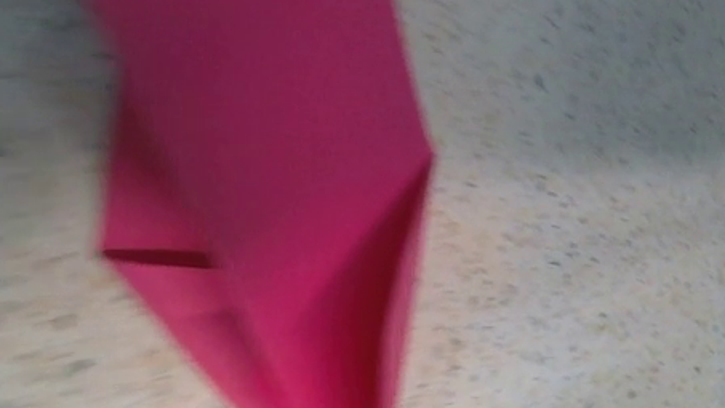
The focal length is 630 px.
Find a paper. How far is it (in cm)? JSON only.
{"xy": [271, 162], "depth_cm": 15.7}
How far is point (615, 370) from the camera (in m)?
0.268
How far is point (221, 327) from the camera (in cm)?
16.4
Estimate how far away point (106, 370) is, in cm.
15.8
